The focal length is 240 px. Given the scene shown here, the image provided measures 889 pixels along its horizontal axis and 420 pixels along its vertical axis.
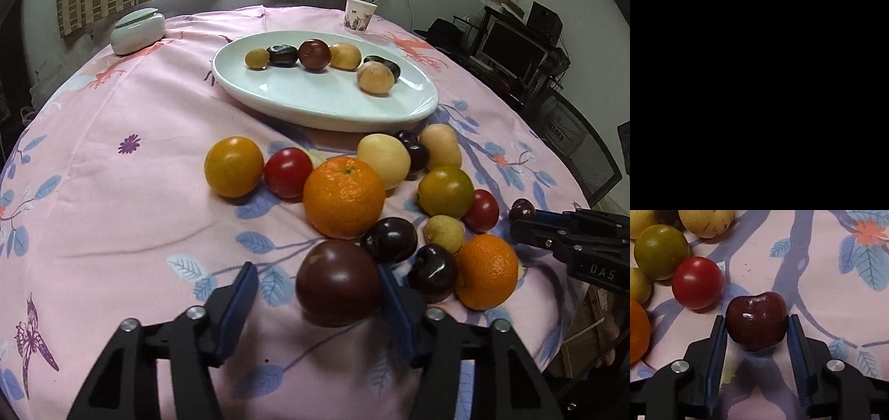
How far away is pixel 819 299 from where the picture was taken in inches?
5.60

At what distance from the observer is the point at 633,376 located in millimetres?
128

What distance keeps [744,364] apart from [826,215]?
0.123 meters

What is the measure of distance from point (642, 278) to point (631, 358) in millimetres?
56

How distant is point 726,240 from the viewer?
16.6cm

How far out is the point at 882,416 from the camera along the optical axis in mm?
71

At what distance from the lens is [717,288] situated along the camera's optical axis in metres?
0.138

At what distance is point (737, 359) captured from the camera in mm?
137

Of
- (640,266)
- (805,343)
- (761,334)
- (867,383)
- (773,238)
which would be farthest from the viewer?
(773,238)

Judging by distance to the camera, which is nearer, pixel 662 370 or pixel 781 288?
pixel 662 370

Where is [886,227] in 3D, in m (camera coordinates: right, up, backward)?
(0.098, 0.062, -0.149)

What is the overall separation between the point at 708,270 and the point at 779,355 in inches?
2.58

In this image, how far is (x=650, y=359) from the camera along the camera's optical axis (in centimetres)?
13.8

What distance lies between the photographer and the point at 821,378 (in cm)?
7.8

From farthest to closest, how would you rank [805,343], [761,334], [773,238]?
[773,238], [761,334], [805,343]

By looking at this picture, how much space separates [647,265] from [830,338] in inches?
4.84

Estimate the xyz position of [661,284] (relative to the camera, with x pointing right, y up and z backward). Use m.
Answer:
(-0.071, 0.020, -0.159)

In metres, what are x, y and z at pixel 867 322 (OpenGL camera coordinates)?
(0.064, -0.007, -0.130)

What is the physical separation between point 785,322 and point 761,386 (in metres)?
0.039

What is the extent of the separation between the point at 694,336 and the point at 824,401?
0.097 meters

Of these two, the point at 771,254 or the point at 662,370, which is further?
the point at 771,254

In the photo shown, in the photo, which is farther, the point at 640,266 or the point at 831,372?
the point at 640,266

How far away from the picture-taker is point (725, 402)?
11.2 centimetres
